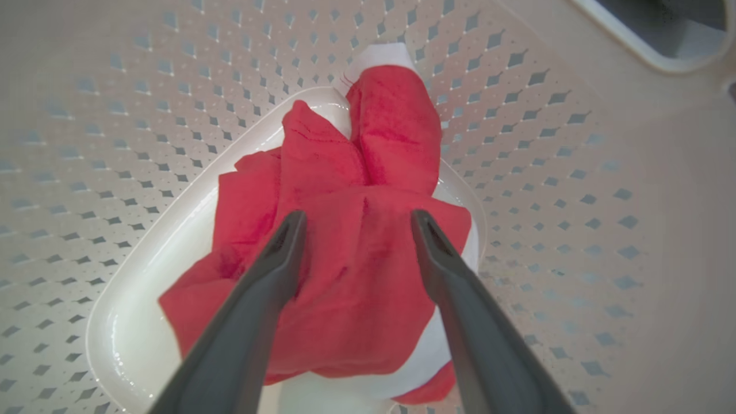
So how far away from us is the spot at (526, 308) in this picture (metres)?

0.142 m

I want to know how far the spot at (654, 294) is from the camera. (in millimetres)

95 mm

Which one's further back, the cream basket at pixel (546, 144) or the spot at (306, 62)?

the spot at (306, 62)

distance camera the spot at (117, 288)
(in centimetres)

16.5 cm

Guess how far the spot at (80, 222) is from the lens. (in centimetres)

13.0 cm

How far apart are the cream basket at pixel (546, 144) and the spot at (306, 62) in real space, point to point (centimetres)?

14.2 cm

